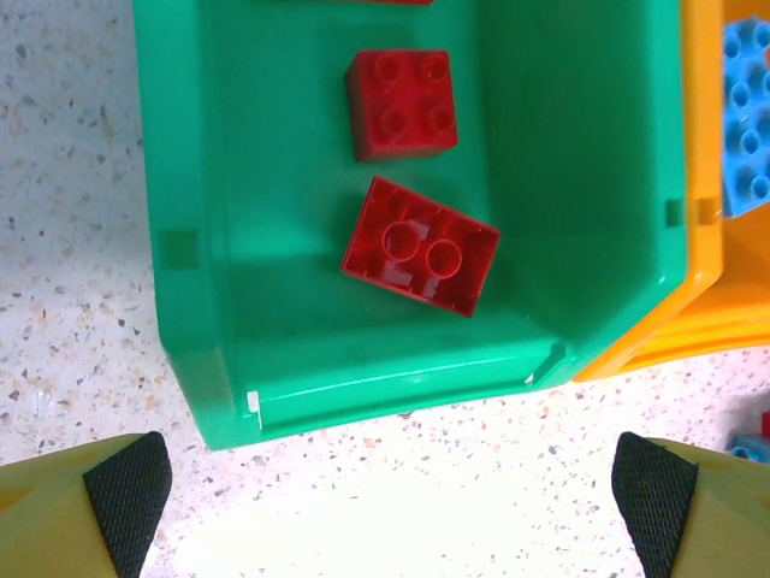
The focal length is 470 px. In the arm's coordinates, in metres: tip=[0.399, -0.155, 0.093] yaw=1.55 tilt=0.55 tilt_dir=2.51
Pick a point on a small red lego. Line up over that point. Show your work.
Small red lego: at (413, 247)
Going straight down, the gripper lands at: (342, 404)
Error right in the picture ≈ 0.026 m
Error up in the picture ≈ 0.046 m
Picture right, in the arm's axes = (cos(yaw), sin(yaw)) = (cos(1.55), sin(1.55)) = (0.021, 1.000)
Picture up, in the arm's axes = (-sin(yaw), cos(yaw)) = (-1.000, 0.021)
Move = error right × picture right + error up × picture up = 0.026 × (0.021, 1.000) + 0.046 × (-1.000, 0.021) = (-0.045, 0.027) m
Goal = tip + move = (0.399, -0.155) + (-0.045, 0.027) = (0.354, -0.128) m
Distance to move = √((-0.045)² + 0.027²) = 0.052 m
Already lined up (within 0.02 m)? 0.052 ≥ 0.02, so no
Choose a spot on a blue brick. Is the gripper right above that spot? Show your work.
Blue brick: at (747, 36)
Going straight down, the gripper lands at: (342, 404)
Error right in the picture ≈ 0.138 m
Error up in the picture ≈ 0.118 m
Picture right, in the arm's axes = (cos(yaw), sin(yaw)) = (cos(1.55), sin(1.55)) = (0.021, 1.000)
Picture up, in the arm's axes = (-sin(yaw), cos(yaw)) = (-1.000, 0.021)
Move = error right × picture right + error up × picture up = 0.138 × (0.021, 1.000) + 0.118 × (-1.000, 0.021) = (-0.115, 0.140) m
Goal = tip + move = (0.399, -0.155) + (-0.115, 0.140) = (0.284, -0.015) m
Distance to move = √((-0.115)² + 0.140²) = 0.181 m
Lined up (within 0.02 m)? 0.181 ≥ 0.02, so no
